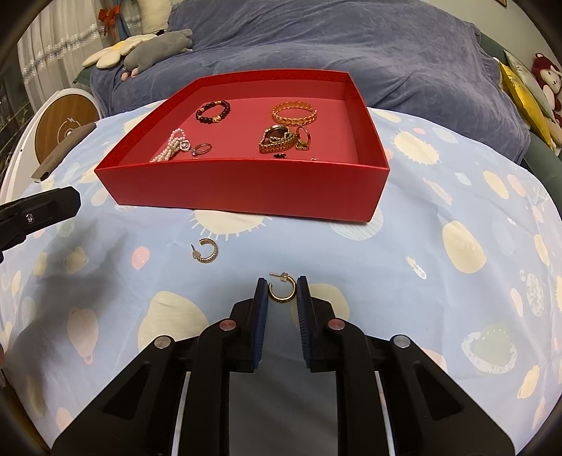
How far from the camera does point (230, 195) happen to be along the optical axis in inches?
5.73

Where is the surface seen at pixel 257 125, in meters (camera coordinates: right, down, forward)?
(-0.029, -0.126, 0.243)

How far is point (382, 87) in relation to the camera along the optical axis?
552mm

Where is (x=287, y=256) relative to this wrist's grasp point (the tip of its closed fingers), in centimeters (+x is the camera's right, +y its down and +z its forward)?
(0.3, -1.8, 1.1)

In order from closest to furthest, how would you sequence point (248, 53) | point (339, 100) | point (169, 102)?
point (169, 102)
point (339, 100)
point (248, 53)

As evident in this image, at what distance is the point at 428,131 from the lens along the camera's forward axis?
0.247 meters

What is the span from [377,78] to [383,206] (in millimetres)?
655

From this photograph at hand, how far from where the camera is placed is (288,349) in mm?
106

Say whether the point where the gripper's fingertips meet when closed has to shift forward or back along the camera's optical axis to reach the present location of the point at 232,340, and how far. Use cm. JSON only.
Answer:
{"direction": "back", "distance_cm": 5.7}

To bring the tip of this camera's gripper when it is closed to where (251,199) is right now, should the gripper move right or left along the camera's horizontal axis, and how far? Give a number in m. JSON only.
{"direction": "left", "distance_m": 0.021}

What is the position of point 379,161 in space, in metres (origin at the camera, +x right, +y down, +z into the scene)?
(0.062, -0.042, 0.122)

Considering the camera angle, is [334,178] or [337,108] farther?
[337,108]

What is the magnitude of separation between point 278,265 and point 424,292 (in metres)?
0.102

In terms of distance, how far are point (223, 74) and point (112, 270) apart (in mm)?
310

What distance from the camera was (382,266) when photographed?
13.2cm

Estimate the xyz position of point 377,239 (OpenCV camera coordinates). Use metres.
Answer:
(0.069, 0.009, 0.144)

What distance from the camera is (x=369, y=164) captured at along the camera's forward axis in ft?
0.478

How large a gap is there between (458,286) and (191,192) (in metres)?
0.211

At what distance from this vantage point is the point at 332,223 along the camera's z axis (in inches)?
6.05

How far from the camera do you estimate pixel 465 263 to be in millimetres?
123

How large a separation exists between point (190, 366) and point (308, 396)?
0.066 meters

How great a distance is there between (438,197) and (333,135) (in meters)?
0.128

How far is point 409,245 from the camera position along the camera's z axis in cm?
14.0

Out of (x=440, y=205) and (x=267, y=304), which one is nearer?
(x=267, y=304)

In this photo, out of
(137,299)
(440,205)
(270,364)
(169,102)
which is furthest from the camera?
(169,102)

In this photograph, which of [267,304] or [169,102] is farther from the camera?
[169,102]

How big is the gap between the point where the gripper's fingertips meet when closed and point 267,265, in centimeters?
1.8
